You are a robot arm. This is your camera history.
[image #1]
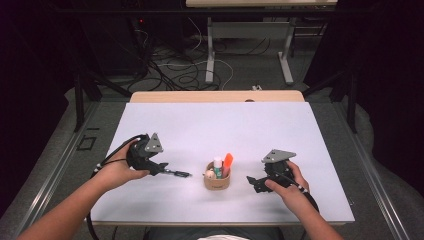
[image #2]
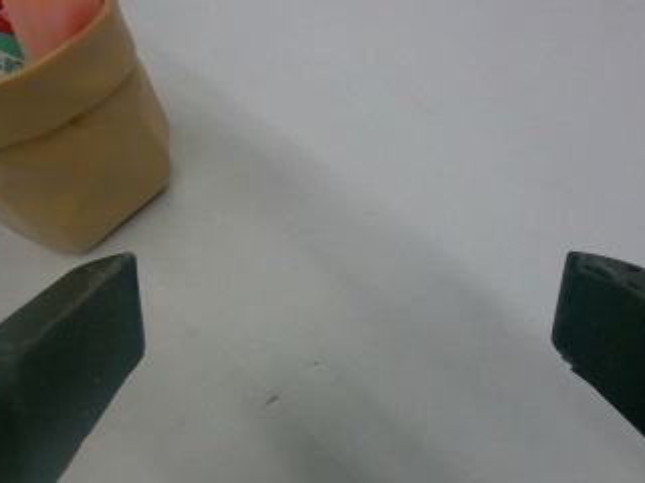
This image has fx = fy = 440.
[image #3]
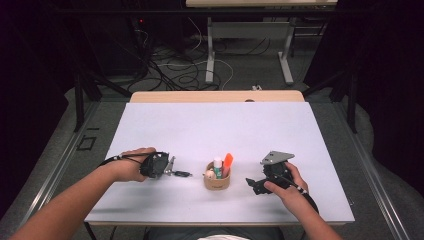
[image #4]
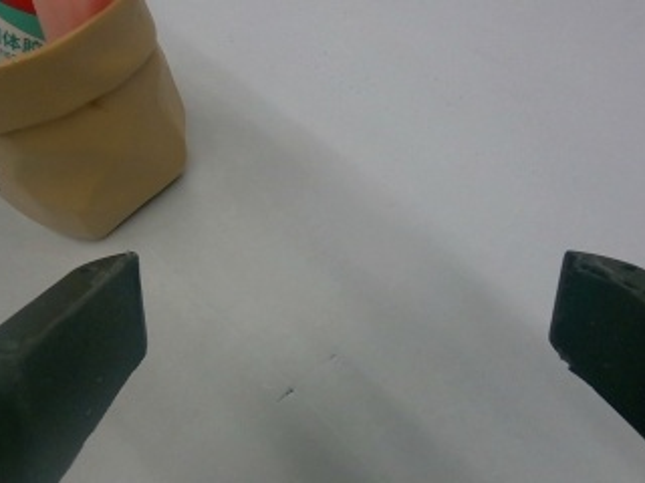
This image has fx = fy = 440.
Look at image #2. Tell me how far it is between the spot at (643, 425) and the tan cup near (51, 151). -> ~145 millimetres
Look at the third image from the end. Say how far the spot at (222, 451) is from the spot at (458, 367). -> ~80 millimetres
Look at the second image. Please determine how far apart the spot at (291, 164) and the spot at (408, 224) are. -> ~55 millimetres
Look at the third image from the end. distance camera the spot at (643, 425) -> ~72 millimetres
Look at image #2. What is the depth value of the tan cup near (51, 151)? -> ~118 millimetres
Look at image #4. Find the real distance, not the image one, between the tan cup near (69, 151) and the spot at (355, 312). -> ~101 millimetres
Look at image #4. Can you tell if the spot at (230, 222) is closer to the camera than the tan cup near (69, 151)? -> no
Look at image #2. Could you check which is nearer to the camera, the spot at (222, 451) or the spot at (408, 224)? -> the spot at (222, 451)
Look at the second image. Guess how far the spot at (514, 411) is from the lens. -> ~142 millimetres
